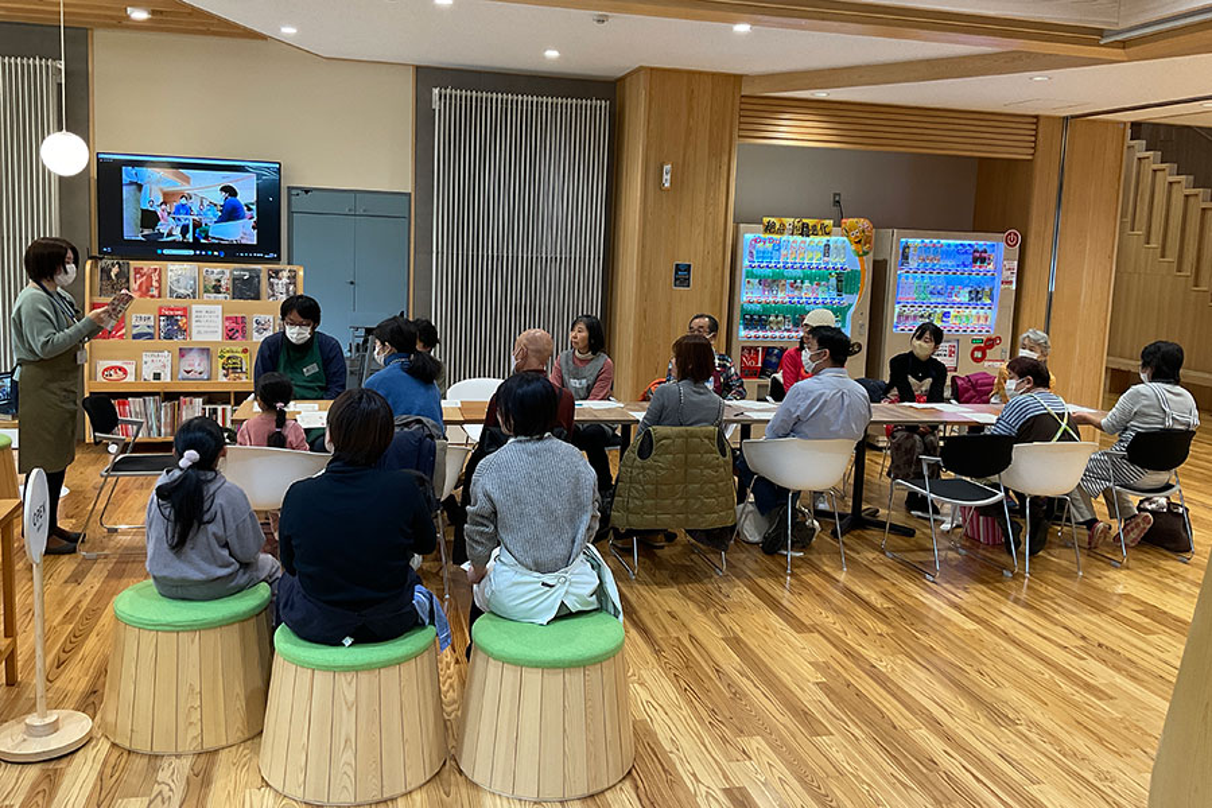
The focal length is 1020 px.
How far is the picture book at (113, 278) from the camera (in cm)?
736.7
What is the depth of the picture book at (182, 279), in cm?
750.4
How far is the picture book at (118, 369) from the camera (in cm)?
731.6
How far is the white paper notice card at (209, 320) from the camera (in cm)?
747.3
